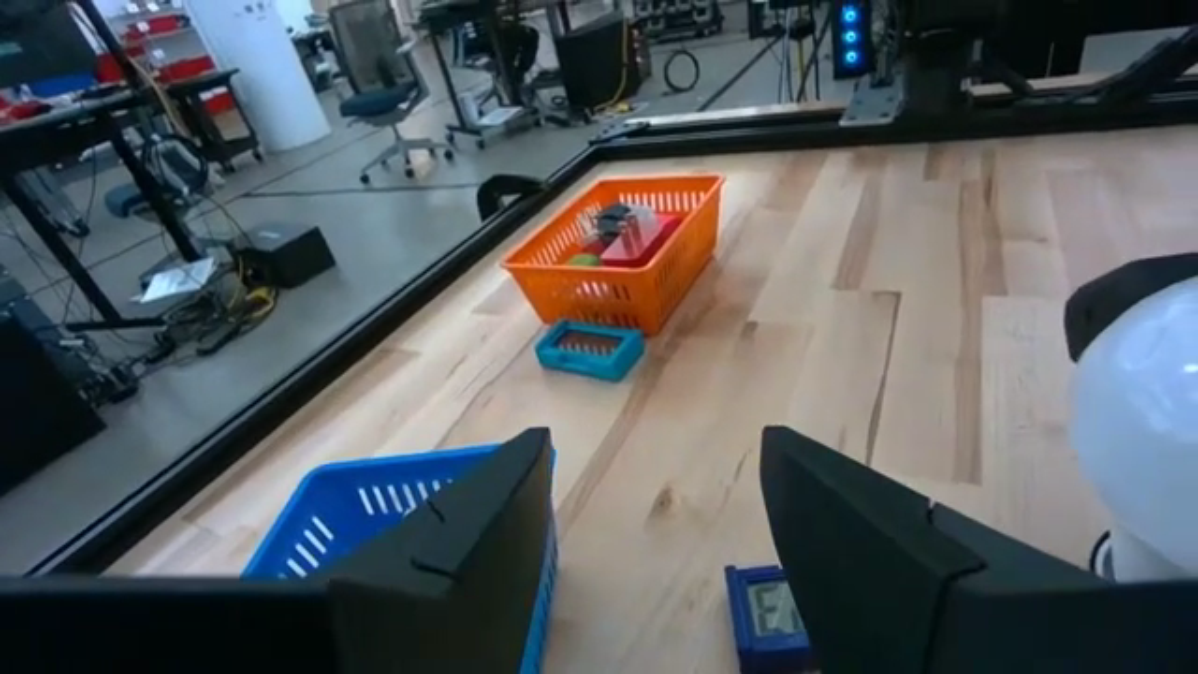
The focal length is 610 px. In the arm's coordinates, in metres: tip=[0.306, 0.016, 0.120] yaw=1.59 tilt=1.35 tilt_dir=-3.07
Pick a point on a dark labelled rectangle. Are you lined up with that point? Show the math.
Dark labelled rectangle: at (768, 609)
Going straight down, the gripper lands: below the image
Error right in the image ~ 0.022 m
Error up in the image ~ 0.048 m
Image right, in the arm's axes = (cos(yaw), sin(yaw)) = (cos(1.59), sin(1.59)) = (-0.019, 1.000)
Image up, in the arm's axes = (-sin(yaw), cos(yaw)) = (-1.000, -0.019)
Move = error right * image right + error up * image up = 0.022 * (-0.019, 1.000) + 0.048 * (-1.000, -0.019) = (-0.048, 0.021) m
New position = tip + move = (0.306, 0.016) + (-0.048, 0.021) = (0.258, 0.037) m
Length of the move = sqrt((-0.048)**2 + 0.021**2) = 0.052 m
Lined up (within 0.02 m)? 0.052 >= 0.02, so no
